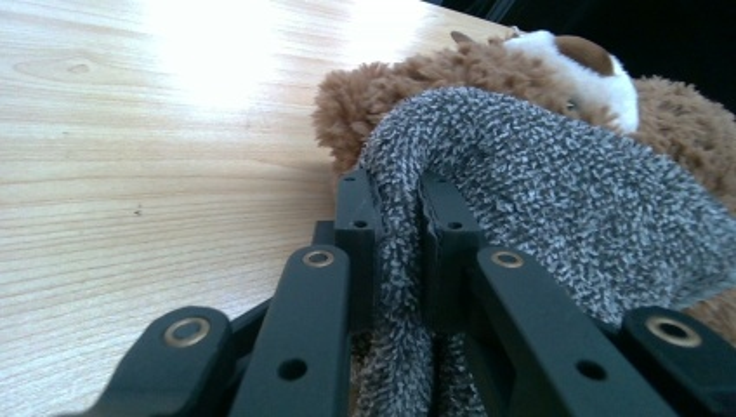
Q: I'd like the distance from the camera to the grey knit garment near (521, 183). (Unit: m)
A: The camera is 0.110 m from the grey knit garment near (521, 183).
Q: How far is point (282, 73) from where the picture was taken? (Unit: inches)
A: About 10.0 in from the camera.
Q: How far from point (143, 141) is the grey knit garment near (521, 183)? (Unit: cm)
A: That's roughly 16.5 cm.
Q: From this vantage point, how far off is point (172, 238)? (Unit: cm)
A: 15.4 cm or so.
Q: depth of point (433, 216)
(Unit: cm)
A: The camera is 8.8 cm from point (433, 216).
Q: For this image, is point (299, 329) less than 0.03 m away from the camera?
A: no
